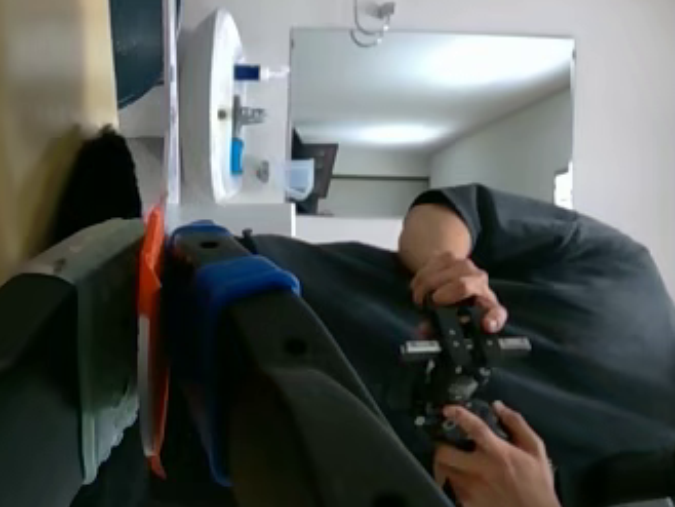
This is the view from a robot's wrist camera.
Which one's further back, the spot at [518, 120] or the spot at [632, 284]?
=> The spot at [518, 120].
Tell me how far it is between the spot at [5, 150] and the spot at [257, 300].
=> Approximately 5.0 cm.
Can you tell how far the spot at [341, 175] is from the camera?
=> Approximately 320.2 cm.
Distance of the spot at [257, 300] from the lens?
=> Approximately 10.3 cm.
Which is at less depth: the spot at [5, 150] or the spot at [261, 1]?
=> The spot at [5, 150].
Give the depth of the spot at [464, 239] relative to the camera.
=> Approximately 104.3 cm.
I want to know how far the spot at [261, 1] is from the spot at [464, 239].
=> Approximately 180.9 cm.
